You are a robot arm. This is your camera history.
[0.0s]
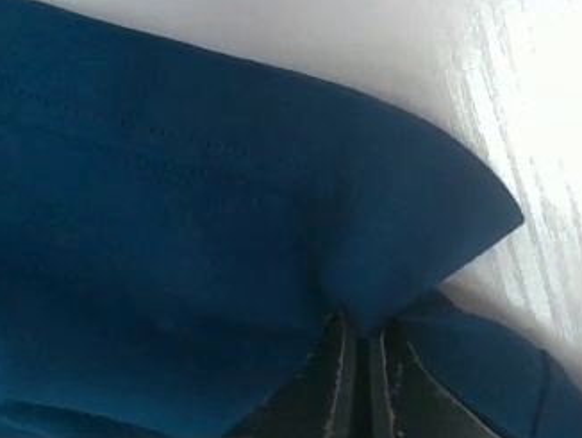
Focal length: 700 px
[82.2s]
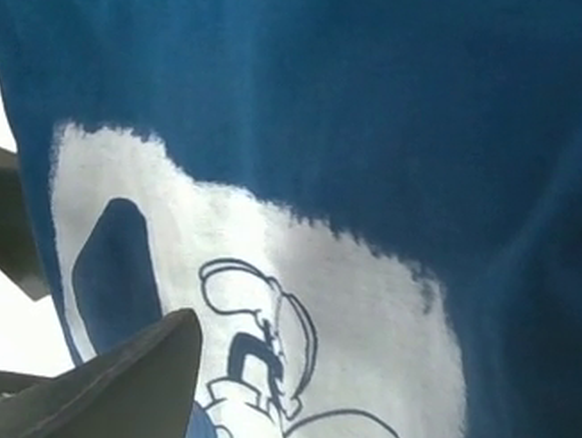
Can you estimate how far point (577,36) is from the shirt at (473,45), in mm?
16 mm
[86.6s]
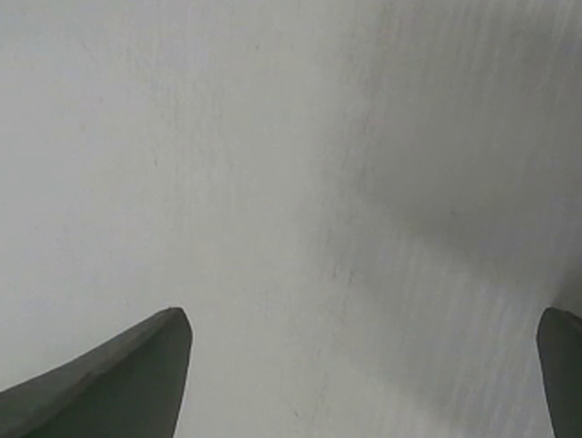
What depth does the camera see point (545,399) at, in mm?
154 mm
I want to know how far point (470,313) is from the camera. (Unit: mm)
165 mm
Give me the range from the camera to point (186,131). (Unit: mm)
241 mm
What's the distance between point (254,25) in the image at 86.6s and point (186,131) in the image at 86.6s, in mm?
52 mm
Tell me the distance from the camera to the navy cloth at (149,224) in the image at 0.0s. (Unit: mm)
149 mm
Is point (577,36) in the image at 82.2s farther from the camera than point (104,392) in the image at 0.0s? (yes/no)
no
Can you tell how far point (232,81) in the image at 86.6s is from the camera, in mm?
215 mm
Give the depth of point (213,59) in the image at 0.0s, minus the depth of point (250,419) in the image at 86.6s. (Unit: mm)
-109 mm
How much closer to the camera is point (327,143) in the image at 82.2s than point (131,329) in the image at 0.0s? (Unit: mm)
25 mm
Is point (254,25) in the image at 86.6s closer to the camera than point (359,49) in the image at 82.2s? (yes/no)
no
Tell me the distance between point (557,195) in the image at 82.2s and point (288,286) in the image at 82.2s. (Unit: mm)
62 mm
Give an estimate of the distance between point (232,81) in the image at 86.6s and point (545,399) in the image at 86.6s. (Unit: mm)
127 mm
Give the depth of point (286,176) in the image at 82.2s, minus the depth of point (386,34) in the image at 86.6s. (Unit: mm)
-26 mm
